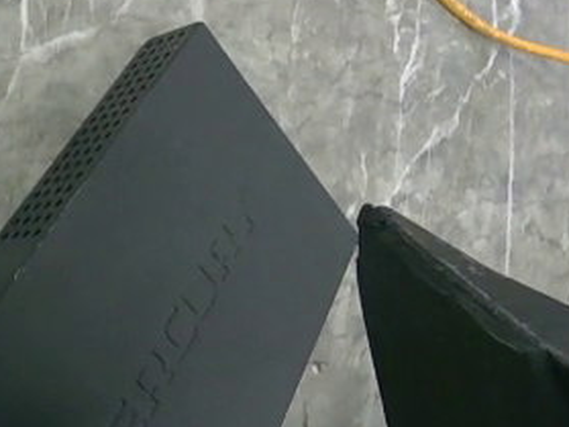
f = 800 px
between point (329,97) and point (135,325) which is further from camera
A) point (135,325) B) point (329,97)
B
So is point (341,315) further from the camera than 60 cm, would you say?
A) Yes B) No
B
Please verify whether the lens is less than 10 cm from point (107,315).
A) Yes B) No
B
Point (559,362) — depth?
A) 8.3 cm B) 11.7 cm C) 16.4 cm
A
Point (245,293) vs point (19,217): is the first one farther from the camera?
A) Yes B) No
A
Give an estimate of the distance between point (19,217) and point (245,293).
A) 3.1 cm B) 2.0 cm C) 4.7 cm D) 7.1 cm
D
